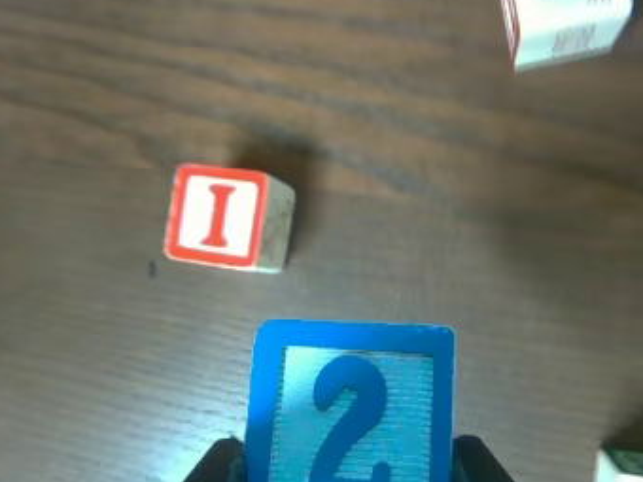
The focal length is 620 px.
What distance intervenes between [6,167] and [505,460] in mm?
214

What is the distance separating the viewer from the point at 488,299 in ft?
0.644

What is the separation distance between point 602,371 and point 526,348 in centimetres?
2.4

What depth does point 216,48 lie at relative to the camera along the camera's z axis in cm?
22.7

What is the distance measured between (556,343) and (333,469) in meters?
0.129

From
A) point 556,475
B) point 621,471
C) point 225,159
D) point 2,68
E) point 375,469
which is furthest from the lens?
point 2,68

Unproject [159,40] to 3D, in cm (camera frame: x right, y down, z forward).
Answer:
(-6.0, -7.5, 23.3)

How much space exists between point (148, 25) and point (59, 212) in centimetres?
7.9

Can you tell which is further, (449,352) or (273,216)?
(273,216)

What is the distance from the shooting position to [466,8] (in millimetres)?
207

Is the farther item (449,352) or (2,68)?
(2,68)

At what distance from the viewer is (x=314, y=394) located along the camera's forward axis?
3.42 inches

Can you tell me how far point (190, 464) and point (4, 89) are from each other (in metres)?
0.163

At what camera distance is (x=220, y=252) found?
0.187 m

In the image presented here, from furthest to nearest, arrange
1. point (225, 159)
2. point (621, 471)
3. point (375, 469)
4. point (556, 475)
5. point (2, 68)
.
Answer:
point (2, 68)
point (225, 159)
point (556, 475)
point (621, 471)
point (375, 469)

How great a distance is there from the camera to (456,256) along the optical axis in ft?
0.656

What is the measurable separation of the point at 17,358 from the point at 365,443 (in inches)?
7.69

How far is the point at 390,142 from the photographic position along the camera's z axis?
0.209m

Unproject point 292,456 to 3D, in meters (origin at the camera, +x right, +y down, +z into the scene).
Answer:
(-0.004, 0.030, 0.086)

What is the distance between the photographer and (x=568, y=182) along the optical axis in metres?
0.194

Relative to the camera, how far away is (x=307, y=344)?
0.089m

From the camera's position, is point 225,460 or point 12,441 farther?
point 12,441

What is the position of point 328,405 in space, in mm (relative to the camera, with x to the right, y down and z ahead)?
(1, 23, 86)
